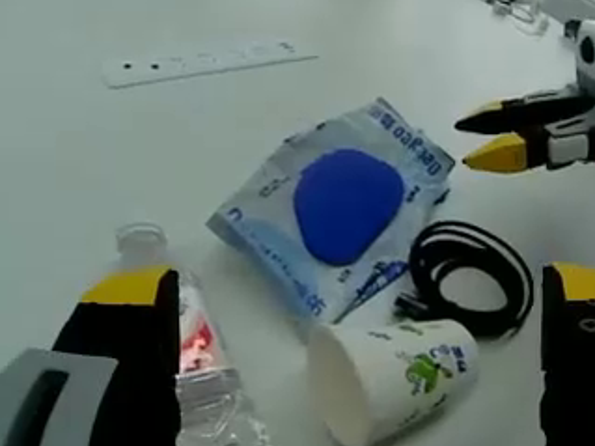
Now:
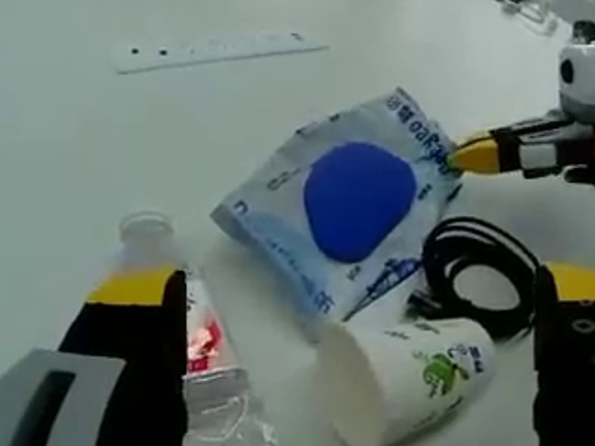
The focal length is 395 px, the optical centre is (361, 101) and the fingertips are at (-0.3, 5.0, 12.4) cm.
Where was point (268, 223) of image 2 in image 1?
[261, 229]
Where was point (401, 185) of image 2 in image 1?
[389, 190]
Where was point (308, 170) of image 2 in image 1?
[298, 178]
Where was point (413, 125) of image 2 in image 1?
[396, 131]
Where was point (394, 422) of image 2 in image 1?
[379, 421]
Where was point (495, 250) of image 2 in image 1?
[482, 253]
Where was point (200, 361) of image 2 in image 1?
[193, 362]
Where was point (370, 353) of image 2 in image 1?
[354, 354]
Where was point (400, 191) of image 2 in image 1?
[387, 195]
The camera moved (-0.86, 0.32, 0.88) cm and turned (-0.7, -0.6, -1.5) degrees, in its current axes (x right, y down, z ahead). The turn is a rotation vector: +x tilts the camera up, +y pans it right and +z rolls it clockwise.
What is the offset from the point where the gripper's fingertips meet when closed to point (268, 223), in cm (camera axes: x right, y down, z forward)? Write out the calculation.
Match in image 1: (261, 229)
Lens distortion: small
With the camera's turn undone = (261, 229) rotated by (0.7, 0.6, 1.5) degrees = (263, 221)
Disparity in x = 263 - 268 = -5 px, too small to triangulate
Depth by eye ≈ 23.6 cm
Right of the camera ≈ -5.9 cm
Down from the camera ≈ 7.7 cm
Offset = (right, down, depth) - fingertips = (-5.9, 7.7, 23.6) - (-0.3, 5.0, 12.4) = (-5.6, 2.7, 11.2) cm
Between the fingers? no
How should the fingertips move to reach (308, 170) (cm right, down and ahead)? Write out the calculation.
Match in image 1: (298, 178)
Lens distortion: small
With the camera's turn undone = (298, 178) rotated by (0.7, 0.6, 1.5) degrees = (300, 171)
Disparity in x = 300 - 308 = -8 px, too small to triangulate
Depth by eye ≈ 27.9 cm
Right of the camera = (x - centre x) · depth / focal length = (308 - 361) · 27.9 / 395 = -3.7 cm
Down from the camera = (y - centre y) · depth / focal length = (170 - 101) · 27.9 / 395 = 4.9 cm
Offset = (right, down, depth) - fingertips = (-3.7, 4.9, 27.9) - (-0.3, 5.0, 12.4) = (-3.4, -0.1, 15.5) cm
Between the fingers? no
